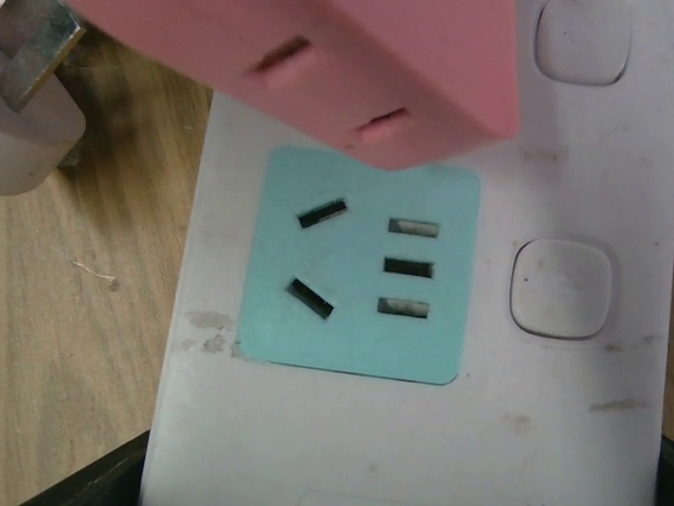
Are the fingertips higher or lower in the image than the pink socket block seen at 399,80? lower
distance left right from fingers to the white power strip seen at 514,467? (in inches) right: 0.7
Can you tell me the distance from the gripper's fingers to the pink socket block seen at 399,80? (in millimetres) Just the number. 75
